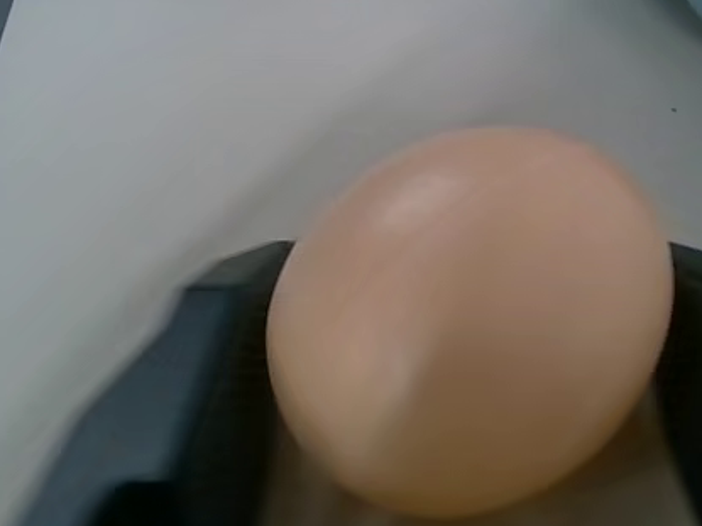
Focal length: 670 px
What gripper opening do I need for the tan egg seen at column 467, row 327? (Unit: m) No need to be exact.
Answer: The real-world width of the tan egg seen at column 467, row 327 is close to 0.05 m.
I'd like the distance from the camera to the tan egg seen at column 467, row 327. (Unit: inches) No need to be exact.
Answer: Seen from the camera, the tan egg seen at column 467, row 327 lies at a depth of 3 in.
